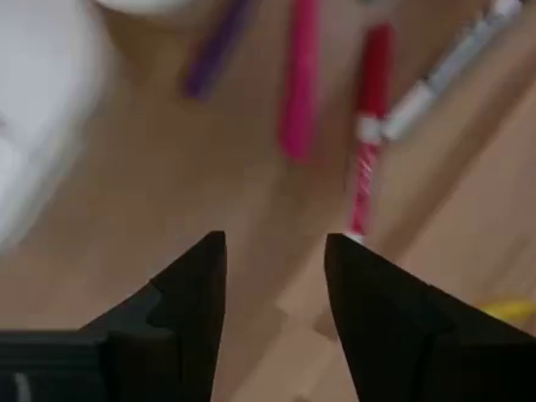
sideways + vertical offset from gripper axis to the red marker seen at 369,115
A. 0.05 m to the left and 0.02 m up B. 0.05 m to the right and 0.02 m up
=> B
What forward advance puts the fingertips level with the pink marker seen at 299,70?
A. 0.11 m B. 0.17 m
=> A
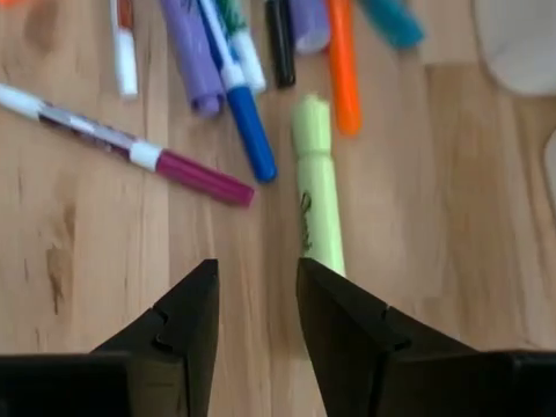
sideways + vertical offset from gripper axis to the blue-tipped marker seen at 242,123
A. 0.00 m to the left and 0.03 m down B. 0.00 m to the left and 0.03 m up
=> B
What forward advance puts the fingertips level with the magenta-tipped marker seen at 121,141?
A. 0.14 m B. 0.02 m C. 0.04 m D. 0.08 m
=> D
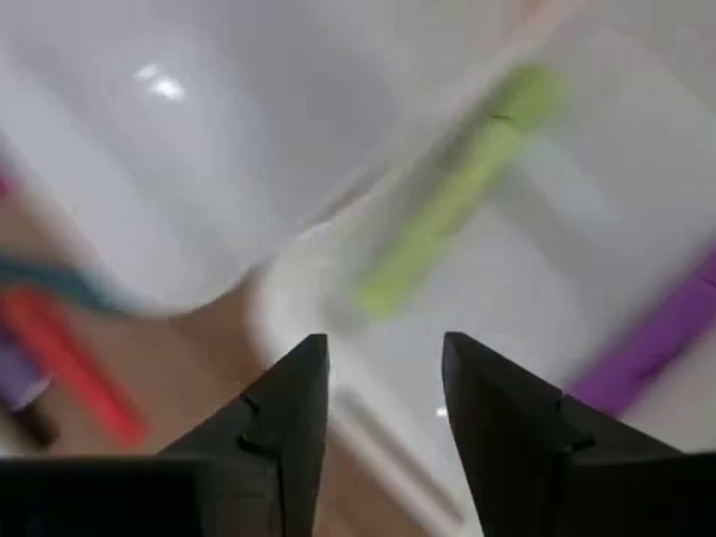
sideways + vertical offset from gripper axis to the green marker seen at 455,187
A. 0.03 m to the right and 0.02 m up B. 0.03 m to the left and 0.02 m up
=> A
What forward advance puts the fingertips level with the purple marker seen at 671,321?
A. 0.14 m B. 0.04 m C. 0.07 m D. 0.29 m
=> C
